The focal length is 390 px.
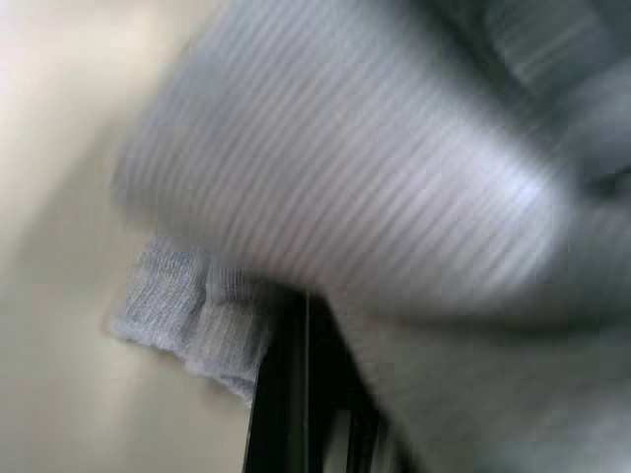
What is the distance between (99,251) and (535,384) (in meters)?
0.092

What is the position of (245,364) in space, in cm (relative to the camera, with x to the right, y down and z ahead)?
(-1.5, 2.8, 8.2)

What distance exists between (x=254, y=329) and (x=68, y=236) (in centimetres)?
5.1

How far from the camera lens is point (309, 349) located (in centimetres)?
6.3

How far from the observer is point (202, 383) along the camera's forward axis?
0.285ft

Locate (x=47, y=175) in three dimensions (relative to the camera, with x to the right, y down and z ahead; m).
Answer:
(-0.067, -0.014, 0.094)

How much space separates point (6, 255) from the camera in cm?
8.5

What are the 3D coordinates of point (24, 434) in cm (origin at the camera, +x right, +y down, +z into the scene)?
(-5.8, 4.0, 7.6)

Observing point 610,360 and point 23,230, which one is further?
point 23,230

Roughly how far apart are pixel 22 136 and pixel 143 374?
0.219 feet

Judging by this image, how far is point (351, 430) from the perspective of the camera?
57mm

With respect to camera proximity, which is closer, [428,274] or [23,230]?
[428,274]

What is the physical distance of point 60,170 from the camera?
96 millimetres

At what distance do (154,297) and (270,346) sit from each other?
0.037 meters

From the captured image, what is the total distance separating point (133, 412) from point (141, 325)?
0.060 ft

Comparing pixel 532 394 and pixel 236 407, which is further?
pixel 236 407

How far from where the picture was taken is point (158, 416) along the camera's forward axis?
0.083m

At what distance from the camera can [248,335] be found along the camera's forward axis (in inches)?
3.26

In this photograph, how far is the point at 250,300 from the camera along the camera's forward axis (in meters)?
0.083

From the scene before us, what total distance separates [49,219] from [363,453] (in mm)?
87

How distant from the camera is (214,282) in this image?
0.289 ft
